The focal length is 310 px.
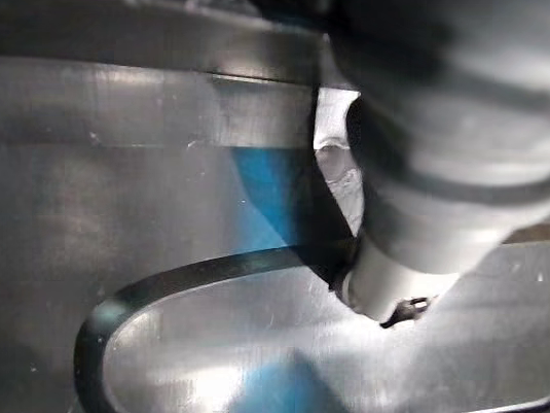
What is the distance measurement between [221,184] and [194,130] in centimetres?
1.7

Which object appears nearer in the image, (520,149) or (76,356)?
(520,149)

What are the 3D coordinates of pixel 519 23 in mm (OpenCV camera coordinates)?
(30, -22, 36)

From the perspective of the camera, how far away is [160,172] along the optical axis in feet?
0.300

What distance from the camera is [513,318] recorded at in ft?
0.383

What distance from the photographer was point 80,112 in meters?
0.086

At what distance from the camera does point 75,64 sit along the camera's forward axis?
0.082 meters

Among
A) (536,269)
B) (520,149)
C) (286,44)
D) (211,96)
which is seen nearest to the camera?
(520,149)

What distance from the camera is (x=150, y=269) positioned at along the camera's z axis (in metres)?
0.096

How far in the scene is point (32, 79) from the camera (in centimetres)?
8.3

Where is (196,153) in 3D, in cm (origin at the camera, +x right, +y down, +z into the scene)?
(-2.2, -1.5, 9.2)

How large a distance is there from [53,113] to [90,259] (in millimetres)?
40

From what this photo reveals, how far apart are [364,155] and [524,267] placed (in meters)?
0.101

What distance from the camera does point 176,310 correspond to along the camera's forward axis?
9.8 cm

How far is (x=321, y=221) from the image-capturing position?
9.9 centimetres

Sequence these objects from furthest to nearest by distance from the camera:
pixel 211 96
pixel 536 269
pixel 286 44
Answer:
pixel 536 269, pixel 211 96, pixel 286 44

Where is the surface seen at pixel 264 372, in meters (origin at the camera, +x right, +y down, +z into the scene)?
(-0.003, 0.055, 0.104)

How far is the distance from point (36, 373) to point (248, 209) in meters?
0.079

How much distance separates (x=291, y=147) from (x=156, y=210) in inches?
1.69

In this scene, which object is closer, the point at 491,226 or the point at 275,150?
the point at 491,226

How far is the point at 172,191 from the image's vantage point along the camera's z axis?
0.092m

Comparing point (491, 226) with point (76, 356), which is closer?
point (491, 226)

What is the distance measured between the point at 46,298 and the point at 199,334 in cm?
4.4
